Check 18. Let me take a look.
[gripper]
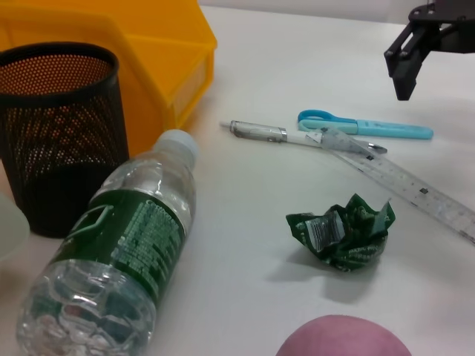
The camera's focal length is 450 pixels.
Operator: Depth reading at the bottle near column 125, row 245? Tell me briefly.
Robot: The depth is 21.7 centimetres.
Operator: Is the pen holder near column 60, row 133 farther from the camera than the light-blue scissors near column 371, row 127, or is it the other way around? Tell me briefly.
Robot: The light-blue scissors, by depth.
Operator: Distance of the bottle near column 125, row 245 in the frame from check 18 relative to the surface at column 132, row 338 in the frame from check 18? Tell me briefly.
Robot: Best guess: 4.3 centimetres.
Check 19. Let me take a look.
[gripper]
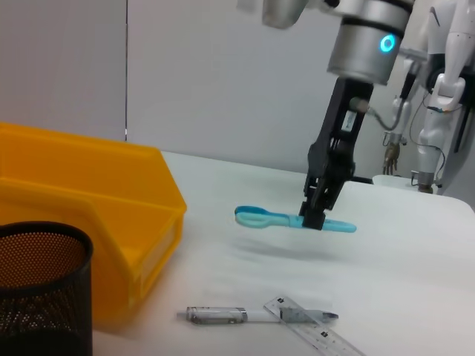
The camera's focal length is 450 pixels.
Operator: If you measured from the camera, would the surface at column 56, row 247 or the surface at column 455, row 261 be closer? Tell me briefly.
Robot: Going with the surface at column 56, row 247.
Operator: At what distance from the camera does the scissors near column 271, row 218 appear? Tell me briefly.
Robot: About 50.6 centimetres.
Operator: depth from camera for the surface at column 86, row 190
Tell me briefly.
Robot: It's about 48.3 centimetres away.
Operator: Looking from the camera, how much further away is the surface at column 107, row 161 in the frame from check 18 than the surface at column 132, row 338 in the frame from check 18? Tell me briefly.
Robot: About 9.0 centimetres.
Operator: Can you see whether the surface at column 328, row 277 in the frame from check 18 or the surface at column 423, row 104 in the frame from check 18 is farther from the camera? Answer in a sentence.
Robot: The farther one is the surface at column 423, row 104 in the frame from check 18.
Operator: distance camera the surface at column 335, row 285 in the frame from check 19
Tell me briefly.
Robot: About 47.8 centimetres.
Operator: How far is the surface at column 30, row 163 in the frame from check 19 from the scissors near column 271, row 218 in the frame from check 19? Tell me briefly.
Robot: Roughly 26.6 centimetres.
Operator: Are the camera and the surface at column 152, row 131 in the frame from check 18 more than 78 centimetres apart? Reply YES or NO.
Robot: NO
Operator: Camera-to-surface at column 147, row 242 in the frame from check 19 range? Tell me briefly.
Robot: Maybe 48.5 centimetres.
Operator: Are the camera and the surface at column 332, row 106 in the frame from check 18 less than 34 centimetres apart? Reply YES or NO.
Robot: NO
